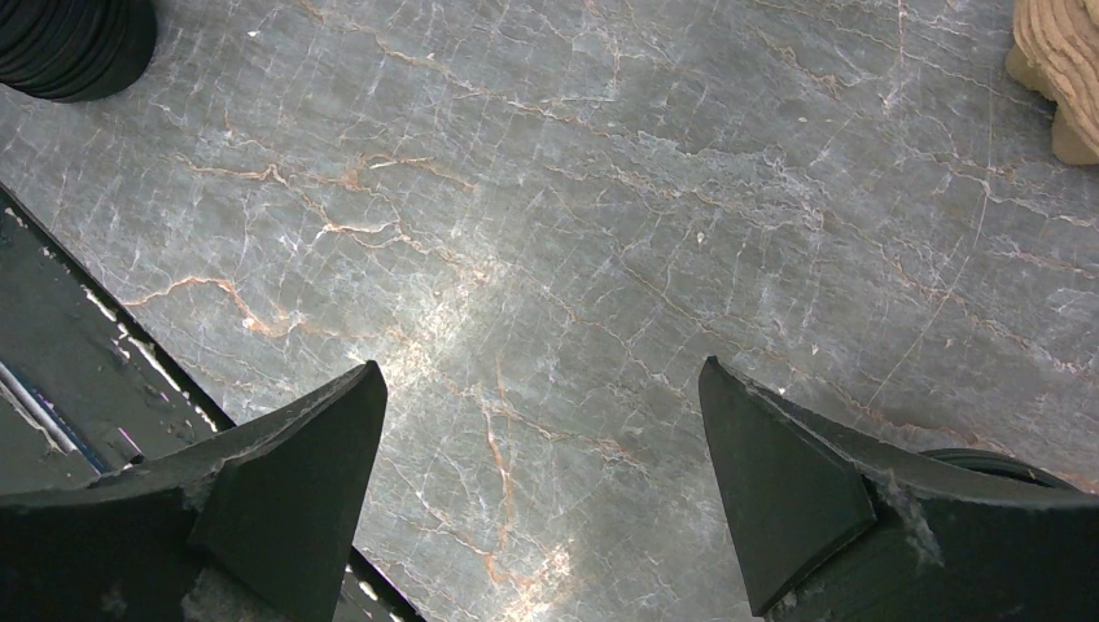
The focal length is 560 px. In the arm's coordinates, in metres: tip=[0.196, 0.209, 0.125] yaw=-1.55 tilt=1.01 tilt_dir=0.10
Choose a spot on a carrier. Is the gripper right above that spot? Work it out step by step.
Carrier: pixel (1056, 77)
Where the gripper would land: (575, 377)
Gap right in the image: about 0.188 m
Gap up in the image: about 0.114 m
Image right, in the arm's axes = (cos(yaw), sin(yaw)) = (cos(-1.55), sin(-1.55)) = (0.021, -1.000)
Image up, in the arm's axes = (-sin(yaw), cos(yaw)) = (1.000, 0.021)
Move = gap right * image right + gap up * image up = 0.188 * (0.021, -1.000) + 0.114 * (1.000, 0.021) = (0.118, -0.186) m
Goal = tip + move = (0.196, 0.209) + (0.118, -0.186) = (0.314, 0.023) m
Length of the move = sqrt(0.118^2 + (-0.186)^2) = 0.220 m
Lined up (within 0.02 m)? 0.220 >= 0.02, so no
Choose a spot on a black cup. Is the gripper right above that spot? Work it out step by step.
Black cup: pixel (70, 46)
Where the gripper would land: (575, 377)
Gap right in the image: about -0.247 m
Gap up in the image: about 0.163 m
Image right, in the arm's axes = (cos(yaw), sin(yaw)) = (cos(-1.55), sin(-1.55)) = (0.021, -1.000)
Image up, in the arm's axes = (-sin(yaw), cos(yaw)) = (1.000, 0.021)
Move = gap right * image right + gap up * image up = -0.247 * (0.021, -1.000) + 0.163 * (1.000, 0.021) = (0.158, 0.250) m
Goal = tip + move = (0.196, 0.209) + (0.158, 0.250) = (0.354, 0.459) m
Length of the move = sqrt(0.158^2 + 0.250^2) = 0.296 m
Lined up (within 0.02 m)? 0.296 >= 0.02, so no
